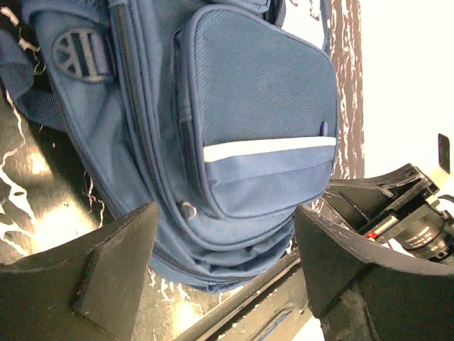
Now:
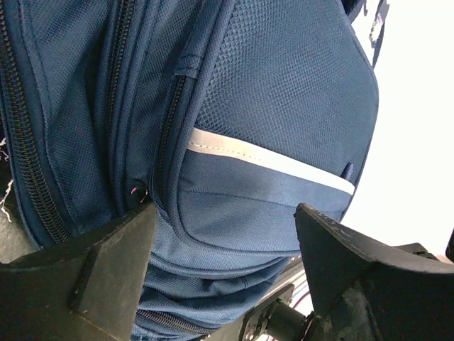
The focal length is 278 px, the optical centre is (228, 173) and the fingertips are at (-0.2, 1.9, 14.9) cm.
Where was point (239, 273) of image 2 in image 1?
[268, 234]
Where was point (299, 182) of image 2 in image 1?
[284, 153]
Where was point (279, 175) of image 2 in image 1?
[268, 154]
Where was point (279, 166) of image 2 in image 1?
[266, 148]
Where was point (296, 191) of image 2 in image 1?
[284, 160]
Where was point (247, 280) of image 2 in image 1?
[275, 237]
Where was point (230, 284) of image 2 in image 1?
[264, 245]
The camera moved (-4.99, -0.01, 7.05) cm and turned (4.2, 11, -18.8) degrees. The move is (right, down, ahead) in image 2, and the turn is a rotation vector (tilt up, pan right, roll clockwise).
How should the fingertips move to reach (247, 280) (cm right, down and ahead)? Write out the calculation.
Match in image 1: (275, 237)
Lens distortion: small
Corrected for the turn = (275, 237) rotated by (-4.2, -11, 18.8) degrees = (196, 261)
Disparity in x = 196 - 247 = -51 px
Pixels from centre = 196 - 228 = -32 px
Depth = (focal length * move right - pixels from centre * move ahead) / disparity = (278 * (-4.99) - (-32) * 7.05) / (-51) = (-1387.22 - (-225.6)) / (-51) = -1161.62 / (-51) = 22.8 cm
Right of the camera = (x - centre x) * depth / focal length = (247 - 228) * 22.8 / 278 = 1.6 cm
Down from the camera = (y - centre y) * depth / focal length = (280 - 173) * 22.8 / 278 = 8.8 cm
From the fingertips = (right, down, depth) - fingertips = (1.6, 8.8, 22.8) - (-0.2, 1.9, 14.9) = (1.8, 6.9, 7.9) cm
Would the fingertips close on that exact spot? no
